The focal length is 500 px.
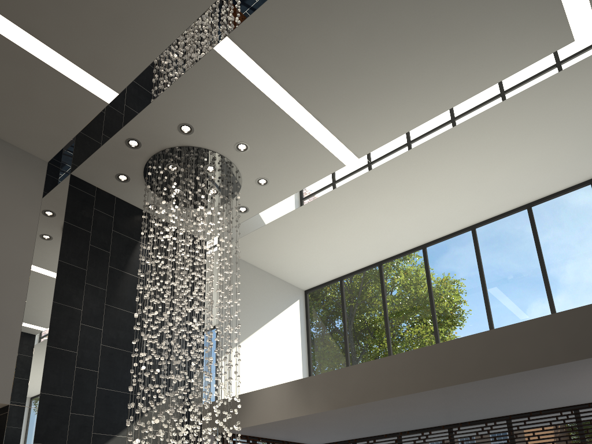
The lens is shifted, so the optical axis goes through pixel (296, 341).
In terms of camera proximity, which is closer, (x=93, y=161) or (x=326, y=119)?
(x=326, y=119)

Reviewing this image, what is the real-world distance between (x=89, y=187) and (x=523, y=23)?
17.8ft

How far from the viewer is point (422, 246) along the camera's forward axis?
863 cm

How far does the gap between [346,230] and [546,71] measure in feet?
11.5

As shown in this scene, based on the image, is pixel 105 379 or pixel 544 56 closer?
pixel 544 56

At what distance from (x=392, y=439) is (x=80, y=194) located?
231 inches

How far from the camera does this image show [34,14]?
4530 mm

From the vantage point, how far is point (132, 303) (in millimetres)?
6823

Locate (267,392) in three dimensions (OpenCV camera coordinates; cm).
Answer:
(-39, 71, 697)

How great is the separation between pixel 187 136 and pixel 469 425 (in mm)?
5501

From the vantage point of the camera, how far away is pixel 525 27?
190 inches

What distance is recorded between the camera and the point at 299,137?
6113mm

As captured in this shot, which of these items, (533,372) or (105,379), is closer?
(533,372)

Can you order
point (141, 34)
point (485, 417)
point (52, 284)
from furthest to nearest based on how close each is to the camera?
point (485, 417)
point (52, 284)
point (141, 34)

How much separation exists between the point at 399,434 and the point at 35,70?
676 centimetres

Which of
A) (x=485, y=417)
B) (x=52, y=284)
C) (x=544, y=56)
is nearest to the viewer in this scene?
(x=544, y=56)

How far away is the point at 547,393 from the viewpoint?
19.0 feet

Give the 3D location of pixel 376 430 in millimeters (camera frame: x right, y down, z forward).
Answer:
(1255, 1399, 7816)

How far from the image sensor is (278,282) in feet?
31.3

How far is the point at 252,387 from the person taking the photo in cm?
827

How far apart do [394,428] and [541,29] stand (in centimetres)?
525

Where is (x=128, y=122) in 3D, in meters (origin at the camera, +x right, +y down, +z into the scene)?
(-1.95, -2.54, 5.78)

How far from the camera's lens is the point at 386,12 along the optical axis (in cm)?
464
